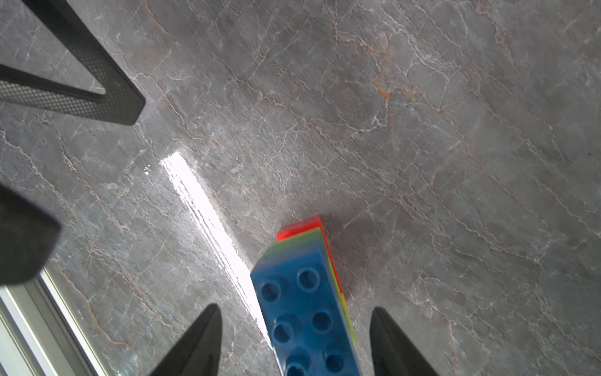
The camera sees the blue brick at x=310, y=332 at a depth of 10 centimeters.
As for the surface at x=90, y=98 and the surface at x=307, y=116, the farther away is the surface at x=307, y=116.
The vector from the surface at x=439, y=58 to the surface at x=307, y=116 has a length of 10 centimeters.
